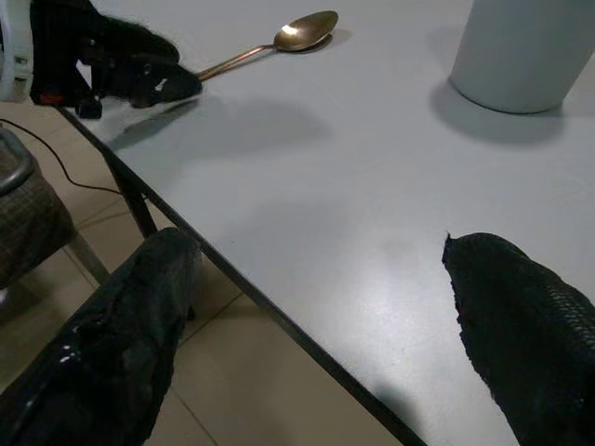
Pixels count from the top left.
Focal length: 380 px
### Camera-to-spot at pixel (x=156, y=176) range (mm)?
240

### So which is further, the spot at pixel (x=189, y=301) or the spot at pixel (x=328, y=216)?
spot at pixel (x=328, y=216)

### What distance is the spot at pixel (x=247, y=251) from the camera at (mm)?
205

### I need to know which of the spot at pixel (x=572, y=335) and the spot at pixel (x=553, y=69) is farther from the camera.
spot at pixel (x=553, y=69)

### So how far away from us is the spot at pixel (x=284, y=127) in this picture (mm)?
256

